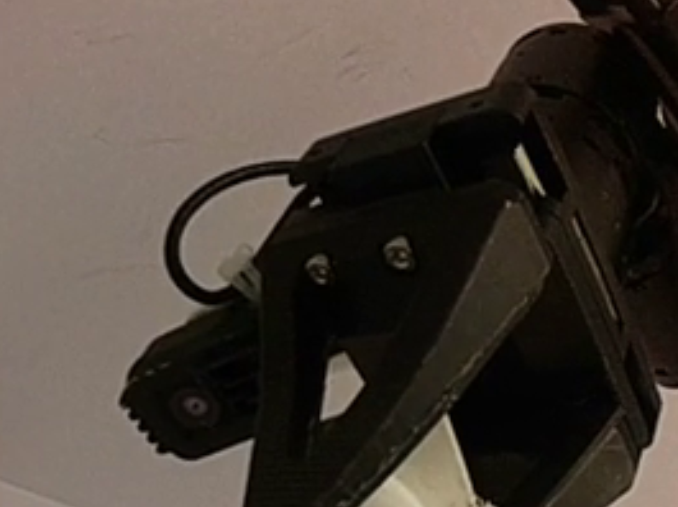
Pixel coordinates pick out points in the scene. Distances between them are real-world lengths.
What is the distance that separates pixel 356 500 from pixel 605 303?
3.17 inches

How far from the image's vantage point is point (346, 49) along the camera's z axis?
1.733ft

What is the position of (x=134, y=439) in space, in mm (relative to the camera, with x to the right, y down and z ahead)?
(-165, 149, 688)

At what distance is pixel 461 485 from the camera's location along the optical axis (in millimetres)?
172

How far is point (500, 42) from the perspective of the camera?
1.706ft

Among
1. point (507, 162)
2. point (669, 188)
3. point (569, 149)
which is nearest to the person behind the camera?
point (507, 162)

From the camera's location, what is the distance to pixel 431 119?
0.192 meters

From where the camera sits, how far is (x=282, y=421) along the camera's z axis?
0.536 feet

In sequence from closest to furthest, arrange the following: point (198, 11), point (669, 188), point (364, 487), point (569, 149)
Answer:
point (364, 487) → point (569, 149) → point (669, 188) → point (198, 11)

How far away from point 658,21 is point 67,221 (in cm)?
44.2

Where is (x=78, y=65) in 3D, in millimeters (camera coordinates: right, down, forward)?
(-162, -123, 538)

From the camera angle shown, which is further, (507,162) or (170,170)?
(170,170)

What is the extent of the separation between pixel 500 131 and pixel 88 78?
16.32 inches

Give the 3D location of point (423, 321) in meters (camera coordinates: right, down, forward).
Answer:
(0.015, 0.012, 0.160)

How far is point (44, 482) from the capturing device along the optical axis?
722 mm

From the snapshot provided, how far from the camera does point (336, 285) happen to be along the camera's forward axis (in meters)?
0.189

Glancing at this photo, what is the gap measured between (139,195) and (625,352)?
16.97 inches

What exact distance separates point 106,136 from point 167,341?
0.345m

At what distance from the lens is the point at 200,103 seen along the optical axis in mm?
549

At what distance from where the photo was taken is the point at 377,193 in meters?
0.197

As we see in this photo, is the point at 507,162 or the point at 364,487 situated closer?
the point at 364,487

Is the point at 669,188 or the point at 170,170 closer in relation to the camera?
the point at 669,188

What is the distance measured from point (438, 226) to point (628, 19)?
14.3 centimetres
